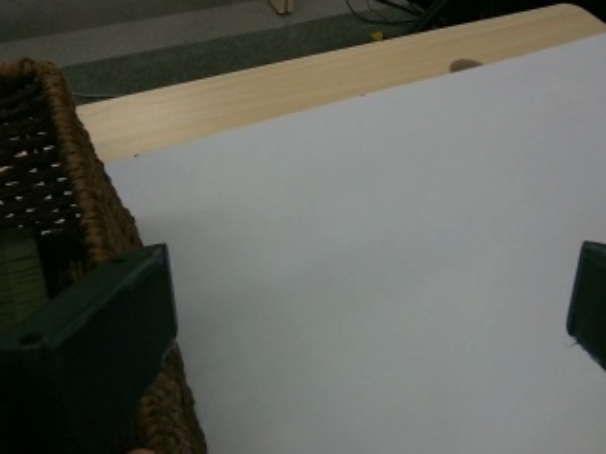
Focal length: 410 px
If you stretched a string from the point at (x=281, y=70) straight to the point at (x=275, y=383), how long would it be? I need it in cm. 31.7 centimeters
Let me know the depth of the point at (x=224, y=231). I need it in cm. 30.0 centimeters
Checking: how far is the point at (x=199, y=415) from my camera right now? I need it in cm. 23.2 centimeters
